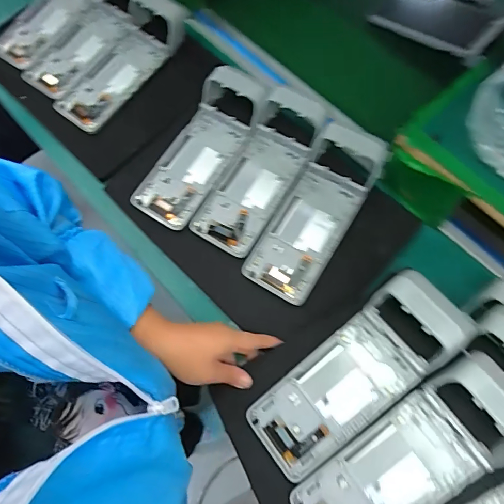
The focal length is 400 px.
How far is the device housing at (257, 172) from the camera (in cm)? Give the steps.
Edge pixels: (306, 97), (215, 245)
Real span ≈ 21.3 cm
Apparent span = sqrt((306 - 215)^2 + (245 - 97)^2) = 174 px
Distance from the camera = focal length * real span / apparent span = 400 * 21.3 / 174 = 49.0 cm
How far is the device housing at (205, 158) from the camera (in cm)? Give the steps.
Edge pixels: (247, 75), (155, 220)
Real span ≈ 21.6 cm
Apparent span = sqrt((247 - 155)^2 + (220 - 75)^2) = 172 px
Distance from the camera = focal length * real span / apparent span = 400 * 21.6 / 172 = 50.2 cm
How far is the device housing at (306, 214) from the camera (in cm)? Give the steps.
Edge pixels: (363, 132), (268, 291)
Real span ≈ 21.3 cm
Apparent span = sqrt((363 - 268)^2 + (291 - 132)^2) = 185 px
Distance from the camera = focal length * real span / apparent span = 400 * 21.3 / 185 = 46.1 cm
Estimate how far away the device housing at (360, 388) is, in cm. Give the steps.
Edge pixels: (270, 455), (447, 299)
Real span ≈ 22.9 cm
Apparent span = sqrt((447 - 270)^2 + (455 - 299)^2) = 236 px
Distance from the camera = focal length * real span / apparent span = 400 * 22.9 / 236 = 38.8 cm
